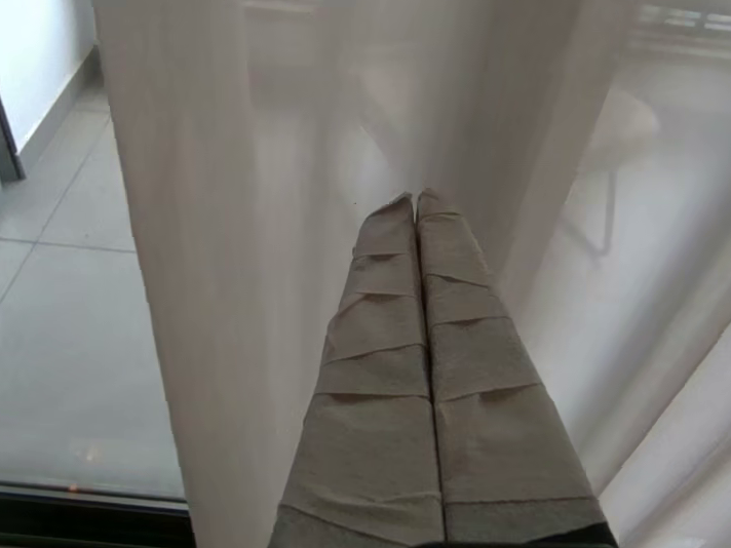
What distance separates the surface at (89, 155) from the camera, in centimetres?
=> 182.1 centimetres
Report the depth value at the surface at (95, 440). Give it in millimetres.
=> 1267 millimetres
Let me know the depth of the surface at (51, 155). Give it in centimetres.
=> 180.2 centimetres
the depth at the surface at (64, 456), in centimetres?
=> 124.2 centimetres
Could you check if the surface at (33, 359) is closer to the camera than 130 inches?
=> Yes
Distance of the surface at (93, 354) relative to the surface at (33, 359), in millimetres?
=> 120 millimetres
